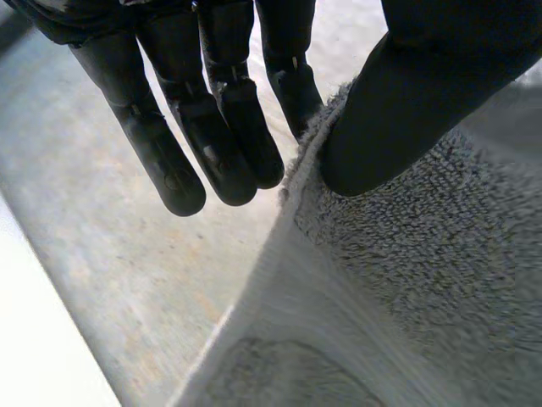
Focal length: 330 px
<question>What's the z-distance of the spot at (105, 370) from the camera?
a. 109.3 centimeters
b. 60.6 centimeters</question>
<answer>b</answer>
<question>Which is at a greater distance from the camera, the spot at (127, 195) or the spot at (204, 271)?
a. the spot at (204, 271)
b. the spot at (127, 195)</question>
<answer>b</answer>
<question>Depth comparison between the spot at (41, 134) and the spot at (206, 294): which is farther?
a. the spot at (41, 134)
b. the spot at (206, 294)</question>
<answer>a</answer>
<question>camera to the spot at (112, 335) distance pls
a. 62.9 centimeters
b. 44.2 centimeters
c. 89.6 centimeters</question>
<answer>a</answer>
